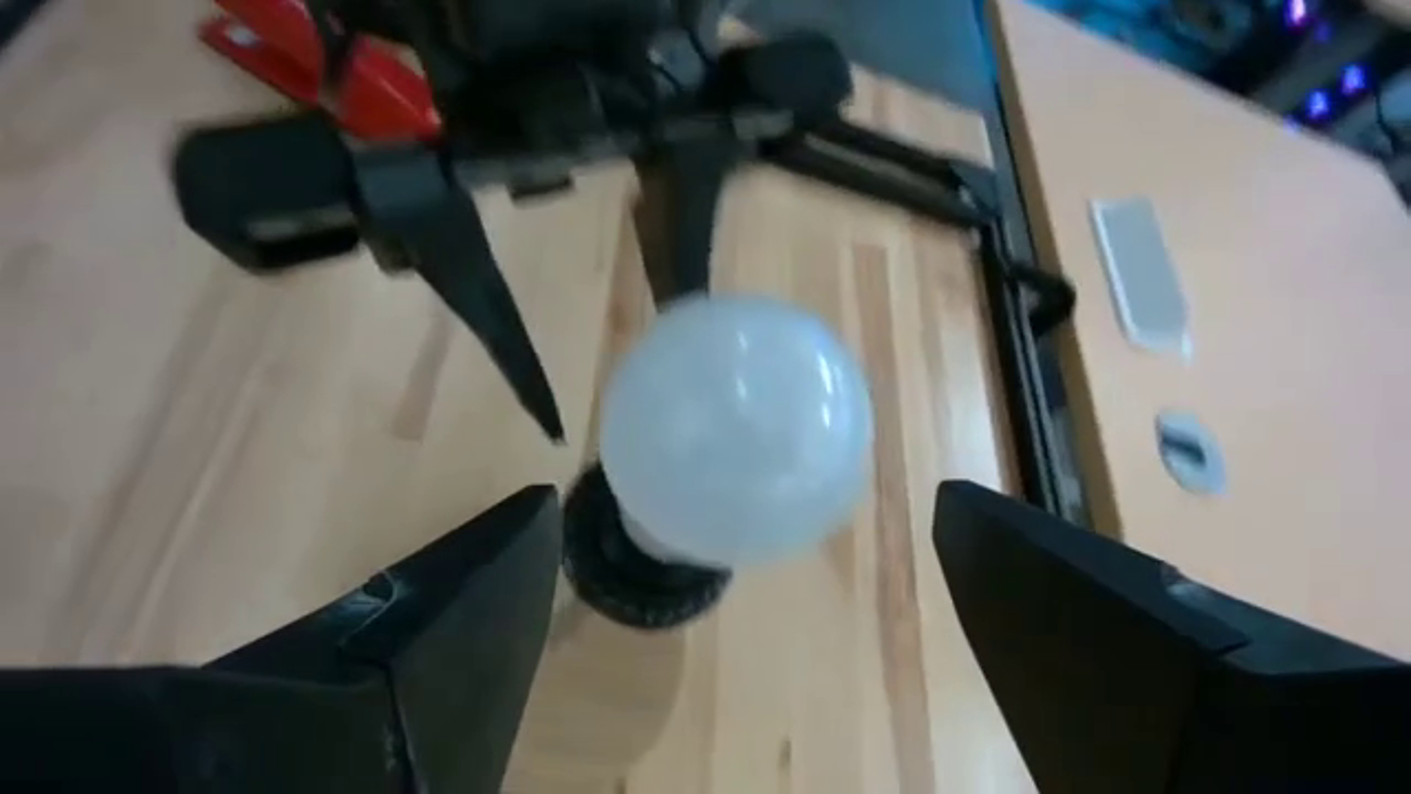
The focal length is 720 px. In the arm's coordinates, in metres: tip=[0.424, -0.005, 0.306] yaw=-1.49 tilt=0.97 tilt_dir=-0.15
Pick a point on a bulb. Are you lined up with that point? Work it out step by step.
Bulb: at (730, 431)
Spot straight below the gripper: (533, 746)
Gap right in the image ≈ 0.000 m
Gap up in the image ≈ 0.023 m
Image right, in the arm's axes = (cos(yaw), sin(yaw)) = (cos(-1.49), sin(-1.49)) = (0.081, -0.997)
Image up, in the arm's axes = (-sin(yaw), cos(yaw)) = (0.997, 0.081)
Move = gap right × image right + gap up × image up = 0.000 × (0.081, -0.997) + 0.023 × (0.997, 0.081) = (0.023, 0.002) m
New position = tip + move = (0.424, -0.005) + (0.023, 0.002) = (0.447, -0.003) m
Distance to move = √(0.023² + 0.002²) = 0.023 m
Lined up (within 0.02 m)? 0.023 ≥ 0.02, so no
